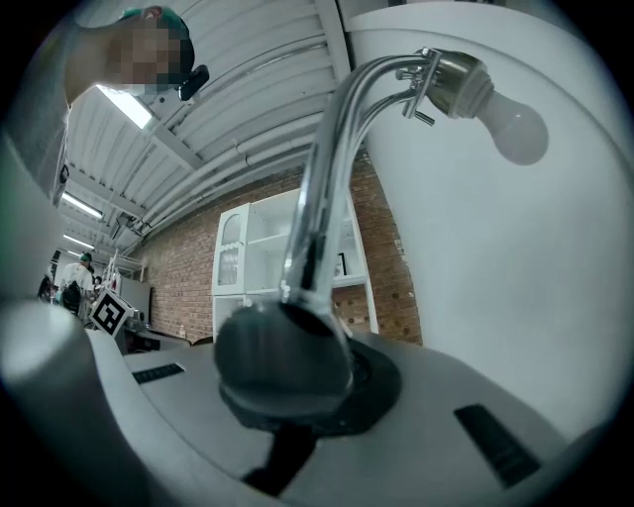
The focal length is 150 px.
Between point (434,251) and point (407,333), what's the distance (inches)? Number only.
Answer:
22.5
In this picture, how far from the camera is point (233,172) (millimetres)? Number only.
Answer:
1349
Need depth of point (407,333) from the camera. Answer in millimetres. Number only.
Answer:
797
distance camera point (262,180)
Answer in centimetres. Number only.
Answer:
151.2
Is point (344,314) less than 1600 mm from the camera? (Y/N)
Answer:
Y.
